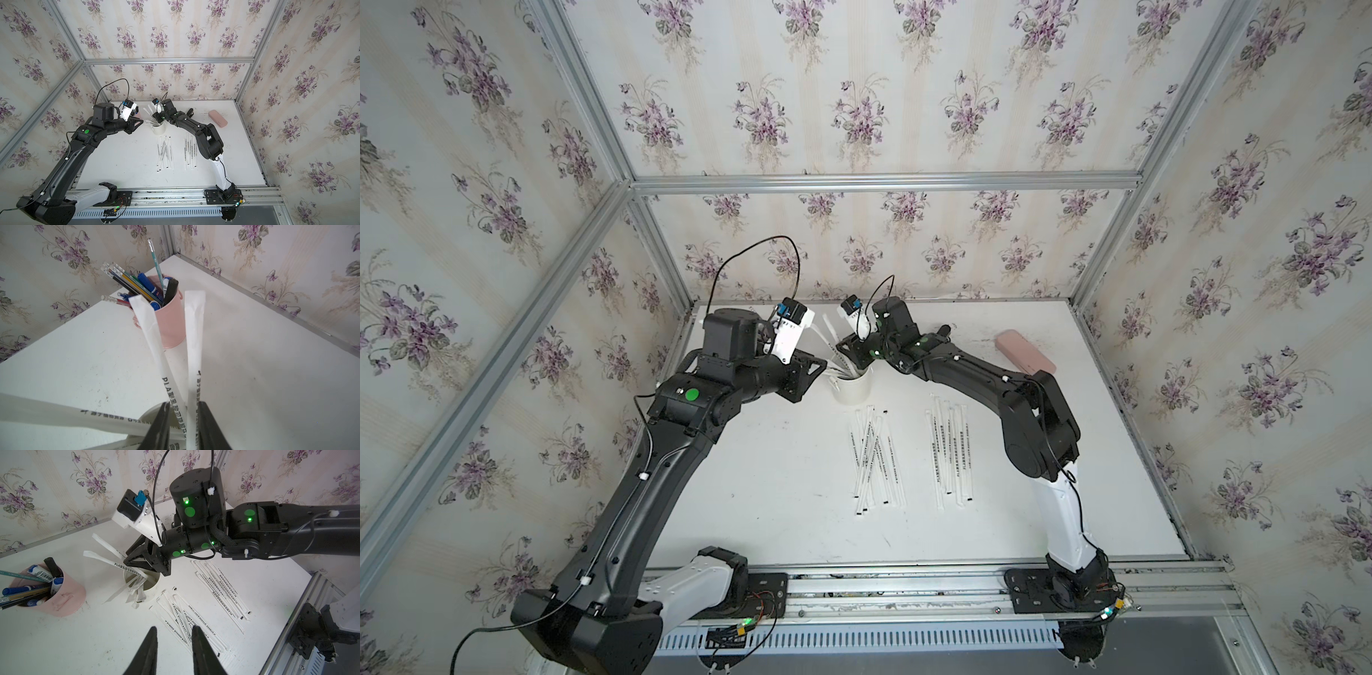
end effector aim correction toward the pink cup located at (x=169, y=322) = 1 inch left; 0 inches up
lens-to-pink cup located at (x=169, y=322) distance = 9 inches
